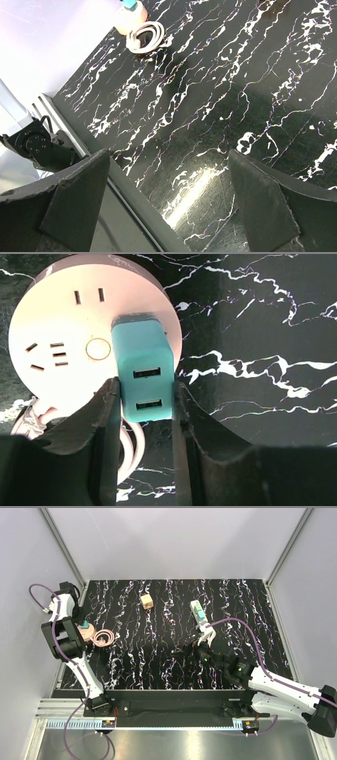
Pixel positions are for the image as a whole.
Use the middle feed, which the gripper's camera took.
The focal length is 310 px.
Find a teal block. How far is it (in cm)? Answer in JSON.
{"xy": [143, 365], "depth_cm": 14.0}
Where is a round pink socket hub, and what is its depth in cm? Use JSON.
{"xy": [55, 328], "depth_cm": 17.1}
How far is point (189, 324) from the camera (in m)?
0.213
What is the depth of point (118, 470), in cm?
26.0
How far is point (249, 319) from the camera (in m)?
0.218
